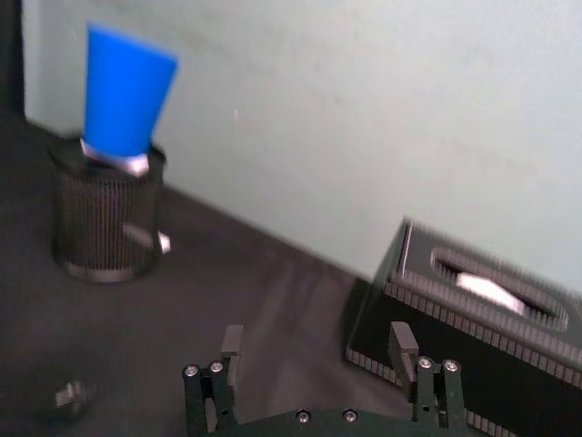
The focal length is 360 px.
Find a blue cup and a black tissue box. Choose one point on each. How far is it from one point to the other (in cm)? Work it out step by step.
Blue cup: at (125, 96), depth ~ 24.4 cm
Black tissue box: at (473, 309), depth ~ 25.2 cm
Gap across the image ~ 28.5 cm
Depth gap = 25.2 - 24.4 = 0.8 cm
Straight-line distance = sqrt(gap across the image**2 + depth gap**2) = sqrt(28.5**2 + 0.8**2) = 28.5 cm
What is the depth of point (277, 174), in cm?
74.1
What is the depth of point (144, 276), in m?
0.315
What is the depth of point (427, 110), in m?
0.611
